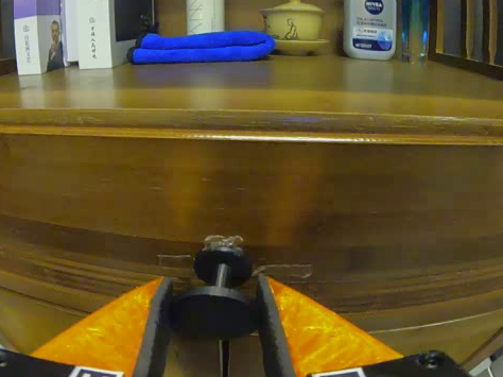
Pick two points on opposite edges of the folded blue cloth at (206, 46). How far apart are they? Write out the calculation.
Real size ~ 13.4 cm
Edge pixels: (133, 49), (274, 45)
Size in pixels = sqrt((274 - 133)**2 + (49 - 45)**2) = 141 px
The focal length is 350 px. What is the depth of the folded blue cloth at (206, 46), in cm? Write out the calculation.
Depth = focal length * real size / size in pixels = 350 * 13.4 / 141 = 33.3 cm
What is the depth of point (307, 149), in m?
0.14
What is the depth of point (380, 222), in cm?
14.5
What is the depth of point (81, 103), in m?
0.16
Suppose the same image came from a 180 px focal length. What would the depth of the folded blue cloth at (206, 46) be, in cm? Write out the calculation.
Depth = focal length * real size / size in pixels = 180 * 13.4 / 141 = 17.1 cm
